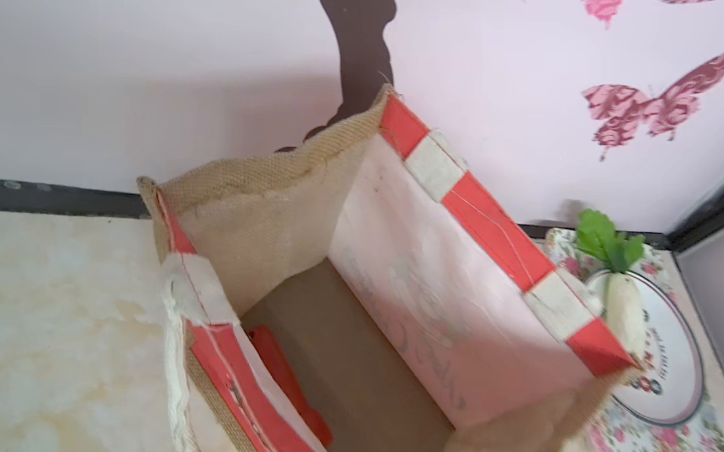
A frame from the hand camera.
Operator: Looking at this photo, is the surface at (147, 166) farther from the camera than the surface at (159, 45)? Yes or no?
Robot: yes
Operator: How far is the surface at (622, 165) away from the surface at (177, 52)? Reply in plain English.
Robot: Roughly 57.2 cm in a straight line.
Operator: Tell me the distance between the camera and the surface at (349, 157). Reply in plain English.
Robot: About 33.2 cm.
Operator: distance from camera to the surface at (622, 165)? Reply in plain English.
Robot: I'd say 60.2 cm.
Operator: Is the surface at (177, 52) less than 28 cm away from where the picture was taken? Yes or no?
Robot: no
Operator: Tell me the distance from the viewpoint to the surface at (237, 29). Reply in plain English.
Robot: It's about 37.7 cm away.
